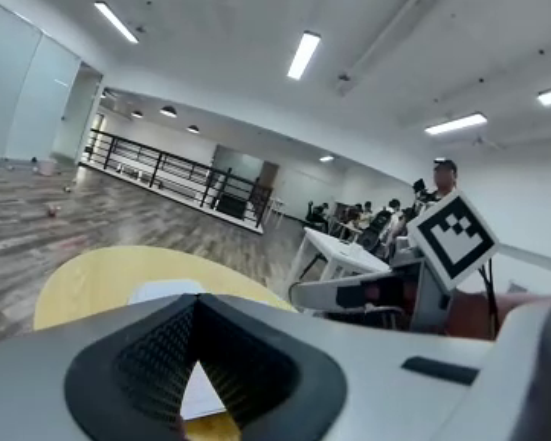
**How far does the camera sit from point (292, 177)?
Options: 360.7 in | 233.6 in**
233.6 in

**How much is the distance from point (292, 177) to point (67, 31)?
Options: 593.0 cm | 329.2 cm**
593.0 cm

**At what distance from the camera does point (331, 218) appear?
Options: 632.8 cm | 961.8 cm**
632.8 cm

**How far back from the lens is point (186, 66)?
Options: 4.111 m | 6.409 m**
4.111 m

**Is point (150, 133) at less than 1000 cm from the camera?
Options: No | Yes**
Yes

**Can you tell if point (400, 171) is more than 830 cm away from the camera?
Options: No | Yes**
No

